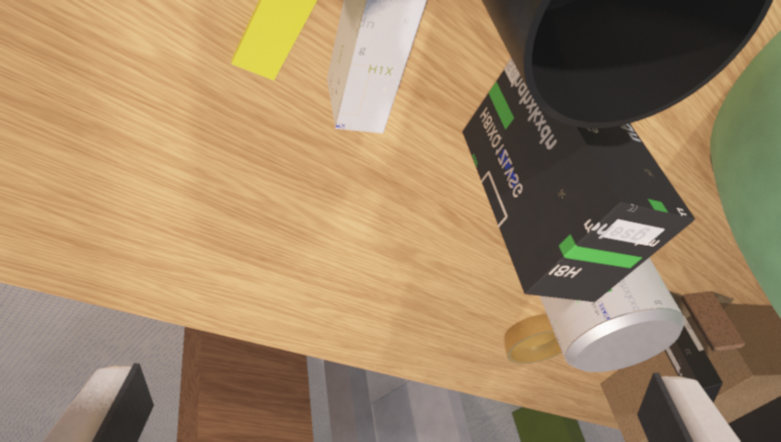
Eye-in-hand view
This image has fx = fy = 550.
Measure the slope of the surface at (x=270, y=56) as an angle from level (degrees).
0°
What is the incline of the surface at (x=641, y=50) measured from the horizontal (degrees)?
90°
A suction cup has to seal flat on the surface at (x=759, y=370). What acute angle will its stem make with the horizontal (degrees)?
1°
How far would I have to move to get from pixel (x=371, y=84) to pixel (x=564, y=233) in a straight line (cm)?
10.5 cm
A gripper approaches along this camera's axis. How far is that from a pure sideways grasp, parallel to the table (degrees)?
39°
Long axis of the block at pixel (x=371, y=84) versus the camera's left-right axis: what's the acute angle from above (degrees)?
75°
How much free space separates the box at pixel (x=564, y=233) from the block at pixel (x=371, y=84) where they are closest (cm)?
6.4 cm
